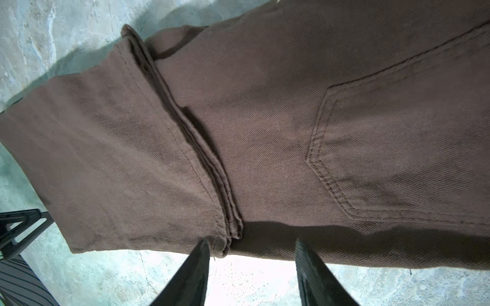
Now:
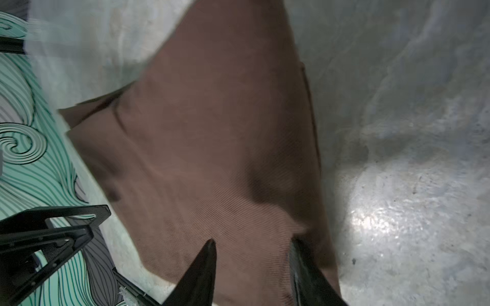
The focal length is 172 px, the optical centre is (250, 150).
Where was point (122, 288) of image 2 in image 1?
out of view
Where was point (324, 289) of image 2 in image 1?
on the gripper
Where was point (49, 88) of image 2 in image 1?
out of view
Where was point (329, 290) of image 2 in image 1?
on the gripper
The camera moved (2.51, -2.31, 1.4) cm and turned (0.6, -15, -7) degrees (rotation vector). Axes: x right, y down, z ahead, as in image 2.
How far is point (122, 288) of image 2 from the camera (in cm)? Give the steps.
In image 1: out of view, so can't triangulate
Estimated depth ≈ 63.0 cm
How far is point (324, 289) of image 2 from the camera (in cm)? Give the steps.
In image 1: it moves with the camera, so can't triangulate
Estimated depth ≈ 6.5 cm
